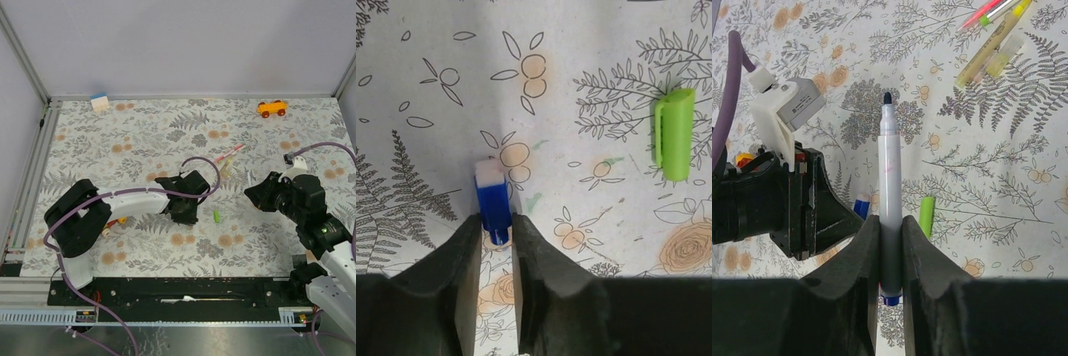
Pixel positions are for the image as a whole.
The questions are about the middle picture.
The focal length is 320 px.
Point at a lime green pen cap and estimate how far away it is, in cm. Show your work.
Pixel: (674, 133)
Edge pixels: (674, 90), (674, 181)
Span in pixels = 181 − 90 = 91 px
True span ≈ 4.1 cm
Depth = focal length × true span / span in pixels = 320 × 4.1 / 91 = 14.4 cm
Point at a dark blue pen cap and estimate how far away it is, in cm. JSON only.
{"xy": [492, 199], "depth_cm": 13.2}
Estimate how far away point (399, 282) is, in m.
0.071
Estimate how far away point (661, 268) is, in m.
0.192
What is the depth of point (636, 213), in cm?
16.6
